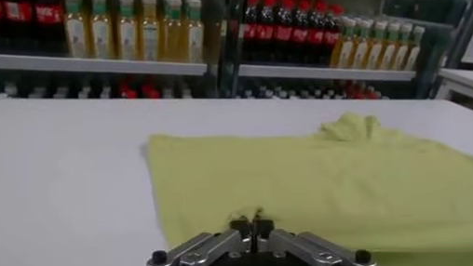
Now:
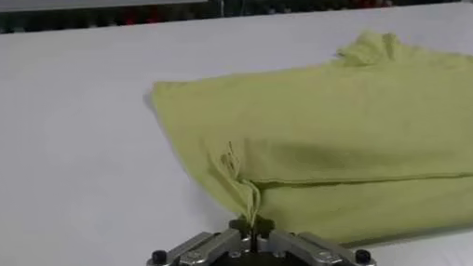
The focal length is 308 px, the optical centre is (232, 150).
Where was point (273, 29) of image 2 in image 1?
[268, 113]
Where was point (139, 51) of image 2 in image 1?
[131, 127]
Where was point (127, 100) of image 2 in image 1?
[112, 185]
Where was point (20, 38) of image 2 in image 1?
[7, 103]
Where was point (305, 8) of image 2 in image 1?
[294, 87]
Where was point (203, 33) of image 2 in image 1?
[199, 113]
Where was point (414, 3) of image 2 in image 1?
[394, 91]
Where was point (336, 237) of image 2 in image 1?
out of view
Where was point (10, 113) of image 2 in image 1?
out of view
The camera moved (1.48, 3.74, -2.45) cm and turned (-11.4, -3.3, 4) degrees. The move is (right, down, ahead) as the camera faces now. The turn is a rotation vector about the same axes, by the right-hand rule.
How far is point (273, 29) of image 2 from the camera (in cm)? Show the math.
Same point in image 1: (268, 113)
Lens distortion: small
Without the rotation = (268, 113) rotated by (11.4, 3.3, -4) degrees = (283, 45)
Parallax in y = 45 - 29 = 16 px
Pixels from centre = 45 - 150 = -105 px
Depth = (focal length * move down - pixels from centre * move ahead) / parallax = (308 * 3.74 - (-105) * (-2.45)) / 16 = (1151.92 - 257.25) / 16 = 894.67 / 16 = 55.9 cm
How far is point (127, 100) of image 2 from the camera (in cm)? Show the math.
Same point in image 1: (112, 185)
Lens distortion: small
Without the rotation = (112, 185) rotated by (11.4, 3.3, -4) degrees = (133, 131)
Parallax in y = 131 - 100 = 31 px
Pixels from centre = 131 - 150 = -19 px
Depth = (focal length * move down - pixels from centre * move ahead) / parallax = (308 * 3.74 - (-19) * (-2.45)) / 31 = (1151.92 - 46.55) / 31 = 1105.37 / 31 = 35.7 cm
